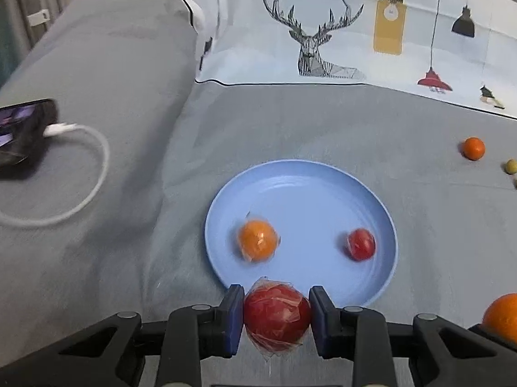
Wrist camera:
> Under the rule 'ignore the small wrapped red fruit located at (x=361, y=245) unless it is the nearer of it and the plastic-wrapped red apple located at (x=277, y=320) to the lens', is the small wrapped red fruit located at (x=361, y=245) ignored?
yes
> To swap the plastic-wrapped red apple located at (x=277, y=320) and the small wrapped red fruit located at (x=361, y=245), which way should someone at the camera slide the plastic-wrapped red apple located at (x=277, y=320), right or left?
right
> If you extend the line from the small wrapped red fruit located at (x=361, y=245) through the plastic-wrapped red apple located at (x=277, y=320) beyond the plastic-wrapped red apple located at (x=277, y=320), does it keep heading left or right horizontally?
left
